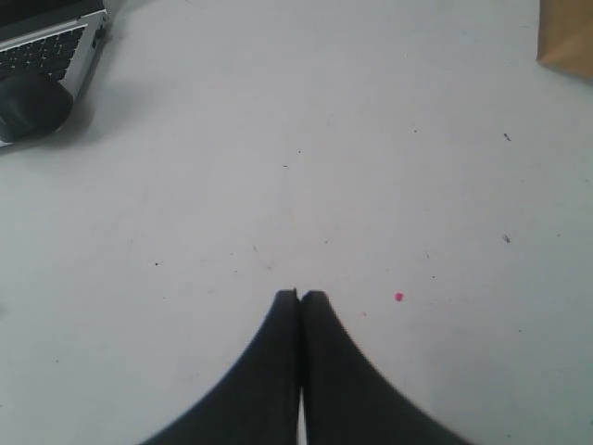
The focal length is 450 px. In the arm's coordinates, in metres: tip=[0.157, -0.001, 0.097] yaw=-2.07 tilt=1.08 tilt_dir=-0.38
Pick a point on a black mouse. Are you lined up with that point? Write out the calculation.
Black mouse: at (35, 104)
Where the gripper would land, going straight down: (354, 432)
Gap right in the image ~ -0.244 m
Gap up in the image ~ 0.261 m
Image right, in the arm's axes = (cos(yaw), sin(yaw)) = (cos(-2.07), sin(-2.07)) = (-0.479, -0.878)
Image up, in the arm's axes = (-sin(yaw), cos(yaw)) = (0.878, -0.479)
Move = gap right * image right + gap up * image up = -0.244 * (-0.479, -0.878) + 0.261 * (0.878, -0.479) = (0.346, 0.089) m
Goal = tip + move = (0.157, -0.001) + (0.346, 0.089) = (0.503, 0.088) m
Distance to move = sqrt(0.346**2 + 0.089**2) = 0.357 m
Lined up (within 0.02 m)? 0.357 >= 0.02, so no
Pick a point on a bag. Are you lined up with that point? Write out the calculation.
Bag: at (565, 50)
Where the gripper would land, going straight down: (354, 432)
Gap right in the image ~ 0.155 m
Gap up in the image ~ 0.210 m
Image right, in the arm's axes = (cos(yaw), sin(yaw)) = (cos(-2.07), sin(-2.07)) = (-0.479, -0.878)
Image up, in the arm's axes = (-sin(yaw), cos(yaw)) = (0.878, -0.479)
Move = gap right * image right + gap up * image up = 0.155 * (-0.479, -0.878) + 0.210 * (0.878, -0.479) = (0.110, -0.237) m
Goal = tip + move = (0.157, -0.001) + (0.110, -0.237) = (0.267, -0.238) m
Distance to move = sqrt(0.110**2 + (-0.237)**2) = 0.261 m
Lined up (within 0.02 m)? 0.261 >= 0.02, so no
